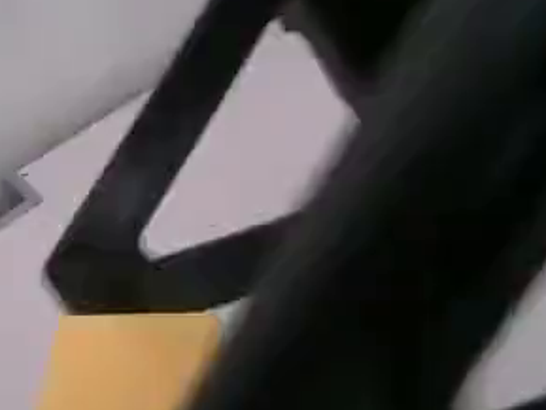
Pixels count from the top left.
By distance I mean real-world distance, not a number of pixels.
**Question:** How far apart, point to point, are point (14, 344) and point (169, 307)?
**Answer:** Approximately 0.256 m.

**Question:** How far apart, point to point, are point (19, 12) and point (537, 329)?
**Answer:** Approximately 0.308 m.

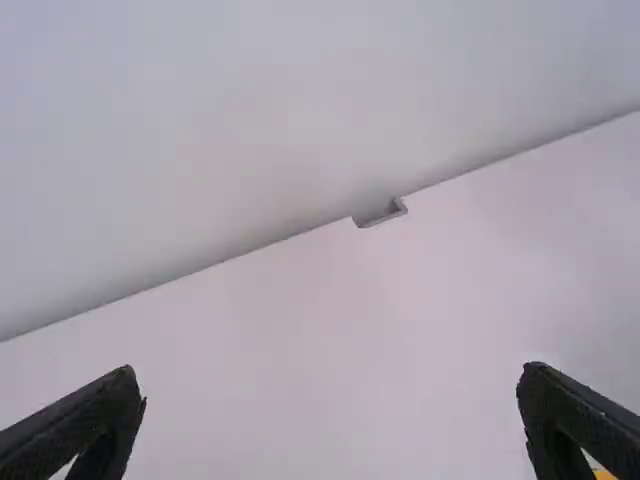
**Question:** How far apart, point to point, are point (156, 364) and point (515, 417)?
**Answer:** Approximately 0.325 m.

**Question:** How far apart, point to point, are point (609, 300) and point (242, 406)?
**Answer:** Approximately 0.338 m.

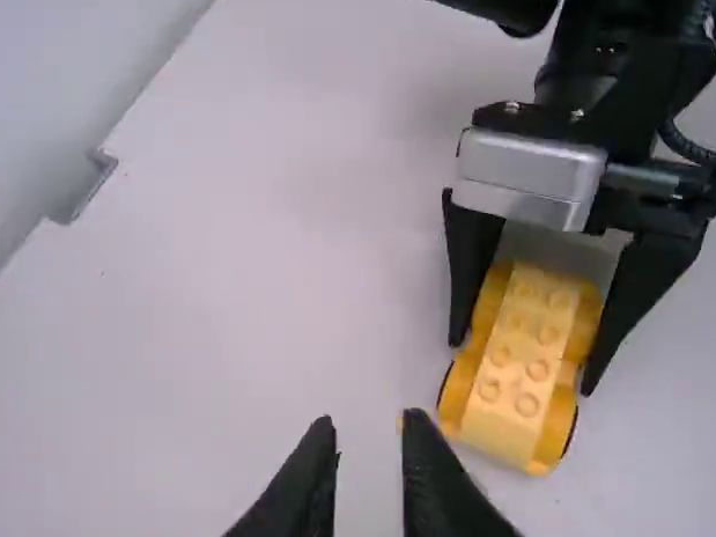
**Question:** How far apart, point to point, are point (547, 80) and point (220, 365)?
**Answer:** Approximately 0.226 m.

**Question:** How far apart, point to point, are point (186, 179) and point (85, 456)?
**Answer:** Approximately 0.194 m.

